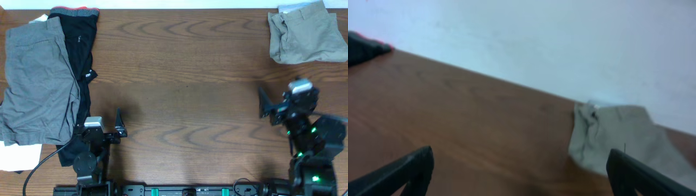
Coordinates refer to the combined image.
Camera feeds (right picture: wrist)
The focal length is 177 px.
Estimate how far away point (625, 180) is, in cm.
8.0
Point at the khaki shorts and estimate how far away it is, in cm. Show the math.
Position in the image: (619, 137)
Edges: (572, 132), (677, 150)
Span in pixels = √((677 − 572)² + (150 − 132)²) = 107 px
Physical span ≈ 27.5 cm
Depth = focal length × physical span / span in pixels = 177 × 27.5 / 107 = 45.5 cm
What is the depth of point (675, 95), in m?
0.536
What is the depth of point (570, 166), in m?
0.418
